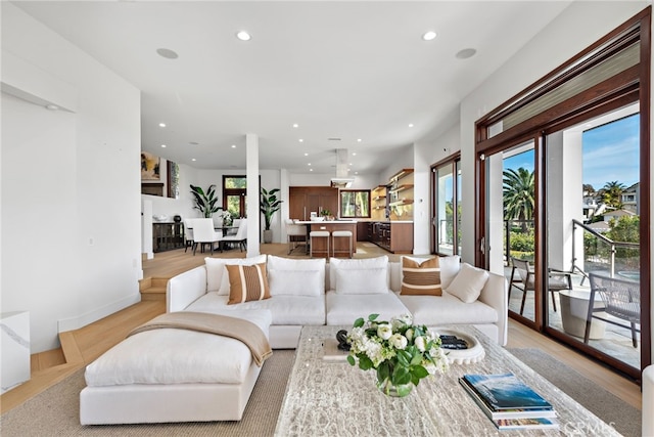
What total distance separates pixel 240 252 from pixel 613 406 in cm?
791

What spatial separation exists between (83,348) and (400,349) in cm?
334

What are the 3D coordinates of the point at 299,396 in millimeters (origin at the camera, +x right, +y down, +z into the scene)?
(-134, 883, 1395)

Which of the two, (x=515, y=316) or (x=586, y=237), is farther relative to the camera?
(x=515, y=316)

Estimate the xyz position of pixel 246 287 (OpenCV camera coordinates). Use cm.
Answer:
(-84, 71, 293)

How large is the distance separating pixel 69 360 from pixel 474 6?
5040 millimetres

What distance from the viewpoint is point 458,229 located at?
6.57 meters

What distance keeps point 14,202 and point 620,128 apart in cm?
570

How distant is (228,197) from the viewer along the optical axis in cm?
1130

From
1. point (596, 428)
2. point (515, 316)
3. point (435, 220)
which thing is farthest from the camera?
point (435, 220)

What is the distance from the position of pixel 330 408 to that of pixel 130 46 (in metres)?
4.03

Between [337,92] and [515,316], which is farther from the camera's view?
[337,92]

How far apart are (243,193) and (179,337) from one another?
32.2 feet

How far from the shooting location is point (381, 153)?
8633mm

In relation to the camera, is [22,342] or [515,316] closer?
[22,342]

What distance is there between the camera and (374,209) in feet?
40.9

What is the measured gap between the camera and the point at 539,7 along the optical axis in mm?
2580

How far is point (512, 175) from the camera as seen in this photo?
3803mm

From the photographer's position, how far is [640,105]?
2062 millimetres

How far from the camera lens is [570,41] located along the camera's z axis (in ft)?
8.57

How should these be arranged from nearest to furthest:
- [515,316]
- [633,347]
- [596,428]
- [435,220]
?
[596,428]
[633,347]
[515,316]
[435,220]

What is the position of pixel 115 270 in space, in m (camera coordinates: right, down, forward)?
(-2.86, 0.71, 3.80)

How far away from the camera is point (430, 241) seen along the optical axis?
7.89 metres
